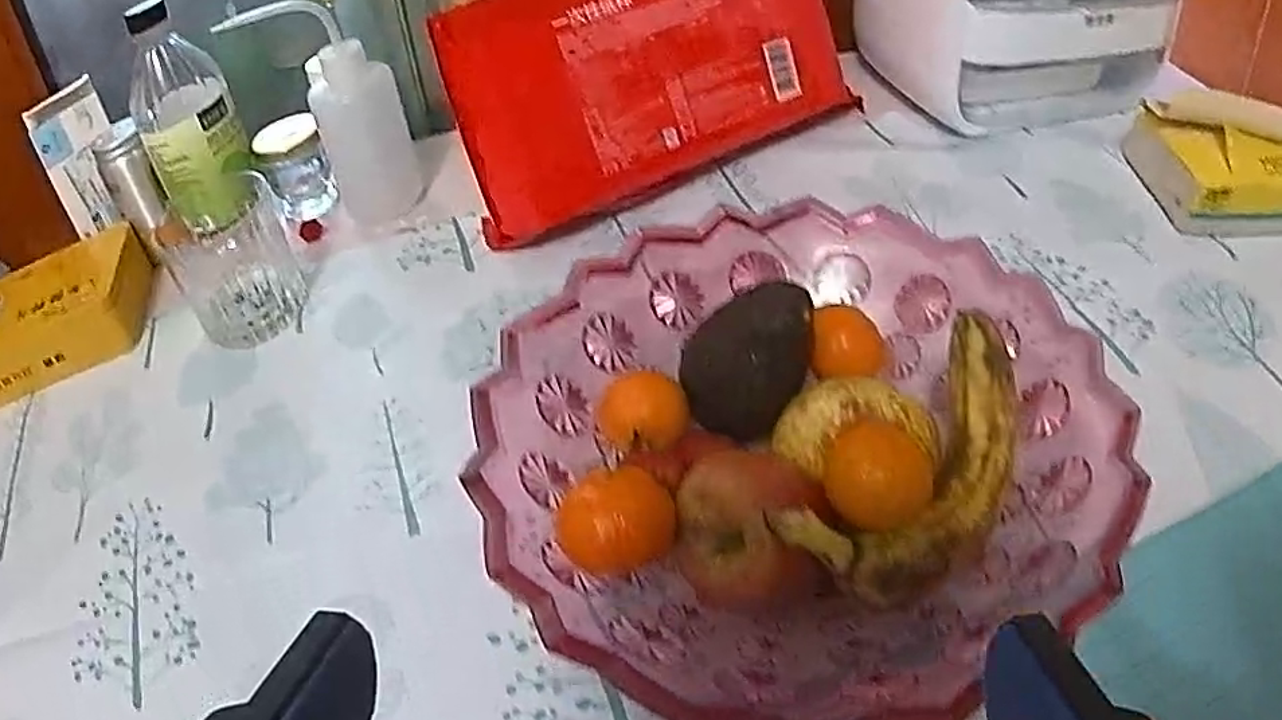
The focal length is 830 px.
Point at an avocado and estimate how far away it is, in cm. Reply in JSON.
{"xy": [745, 366], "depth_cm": 34.7}
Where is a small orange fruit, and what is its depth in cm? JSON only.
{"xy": [879, 474], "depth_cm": 29.0}
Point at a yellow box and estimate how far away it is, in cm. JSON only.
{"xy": [58, 317], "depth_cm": 44.9}
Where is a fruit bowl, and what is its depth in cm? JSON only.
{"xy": [812, 675], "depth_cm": 28.0}
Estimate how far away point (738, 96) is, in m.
0.521
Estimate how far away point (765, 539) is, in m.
0.293
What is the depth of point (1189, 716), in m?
0.281
